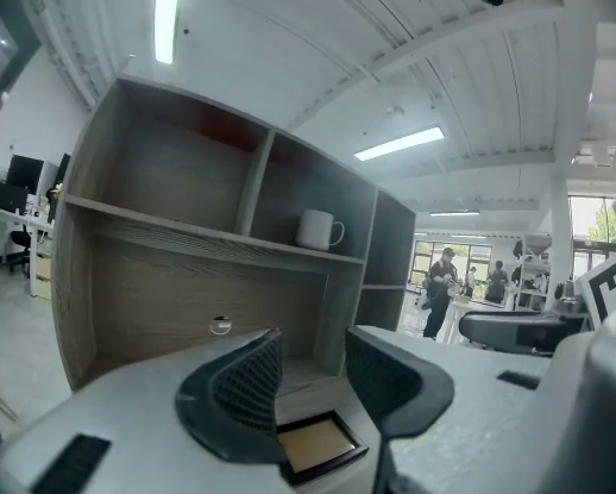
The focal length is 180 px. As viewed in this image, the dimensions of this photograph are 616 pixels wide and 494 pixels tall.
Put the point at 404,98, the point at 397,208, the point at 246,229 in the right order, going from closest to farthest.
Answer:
the point at 246,229 < the point at 397,208 < the point at 404,98

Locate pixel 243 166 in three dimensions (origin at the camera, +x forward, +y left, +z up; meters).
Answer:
(0.396, 0.157, 0.194)

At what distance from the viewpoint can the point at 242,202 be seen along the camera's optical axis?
1.118 ft

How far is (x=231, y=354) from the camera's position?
6.4 centimetres

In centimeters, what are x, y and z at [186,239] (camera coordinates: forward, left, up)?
(33.8, 25.7, 1.3)

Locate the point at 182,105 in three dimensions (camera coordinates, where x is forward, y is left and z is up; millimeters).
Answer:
(232, 228, 252)

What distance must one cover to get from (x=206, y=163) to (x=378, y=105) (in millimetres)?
2329

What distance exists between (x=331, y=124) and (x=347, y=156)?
35.71 inches

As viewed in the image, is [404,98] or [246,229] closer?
[246,229]

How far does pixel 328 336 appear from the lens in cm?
50.9

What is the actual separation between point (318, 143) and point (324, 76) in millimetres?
1406

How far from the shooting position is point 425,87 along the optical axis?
125.3 cm

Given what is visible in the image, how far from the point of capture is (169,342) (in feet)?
1.109

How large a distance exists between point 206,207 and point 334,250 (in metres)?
0.373

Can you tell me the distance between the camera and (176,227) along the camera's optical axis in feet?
0.767

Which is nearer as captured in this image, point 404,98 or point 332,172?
point 332,172

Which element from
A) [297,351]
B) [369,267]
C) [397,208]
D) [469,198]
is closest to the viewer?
[297,351]

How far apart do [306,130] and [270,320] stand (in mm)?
2574

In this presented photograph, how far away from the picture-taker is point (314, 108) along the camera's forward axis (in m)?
1.951

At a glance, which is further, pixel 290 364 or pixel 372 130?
pixel 372 130

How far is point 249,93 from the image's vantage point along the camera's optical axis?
1896 mm

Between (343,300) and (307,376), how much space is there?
23.3 centimetres

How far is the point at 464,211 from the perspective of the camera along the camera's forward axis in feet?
10.591
